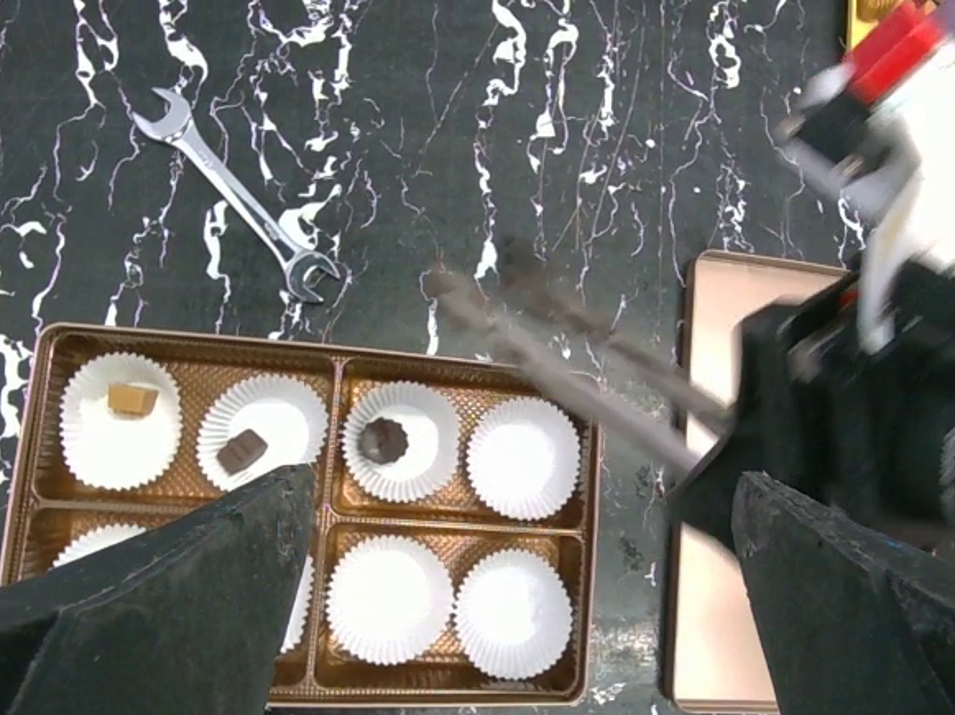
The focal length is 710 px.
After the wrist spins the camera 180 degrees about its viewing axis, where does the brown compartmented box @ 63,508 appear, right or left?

right

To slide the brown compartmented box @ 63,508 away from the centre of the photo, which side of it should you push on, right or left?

right

